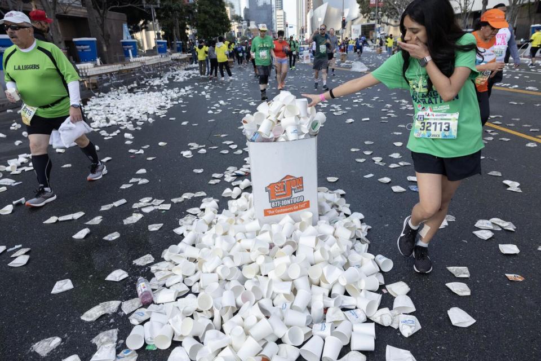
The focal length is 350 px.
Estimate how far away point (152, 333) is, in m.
2.211
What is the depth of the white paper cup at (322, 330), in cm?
213.1
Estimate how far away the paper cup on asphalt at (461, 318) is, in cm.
221.1
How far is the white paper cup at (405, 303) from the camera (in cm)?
232.0
